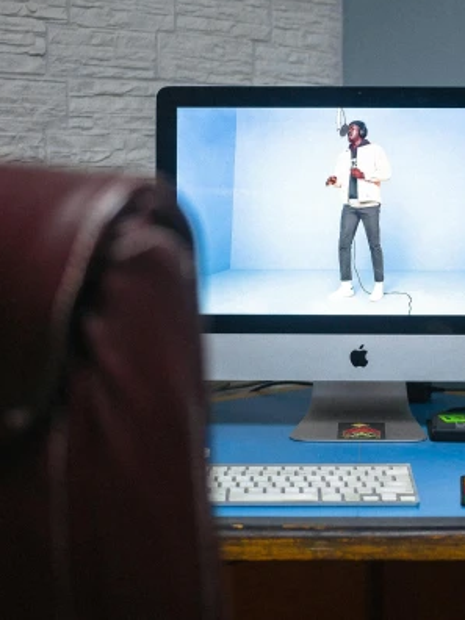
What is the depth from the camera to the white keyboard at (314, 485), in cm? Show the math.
Edges: (209, 485), (415, 485)
Real span parallel to the image plane: about 23.2 cm
Span in pixels = 415 - 209 = 206 px
Focal length: about 1020 px
Distance from the camera = focal length * real span / span in pixels = 1020 * 23.2 / 206 = 114.9 cm
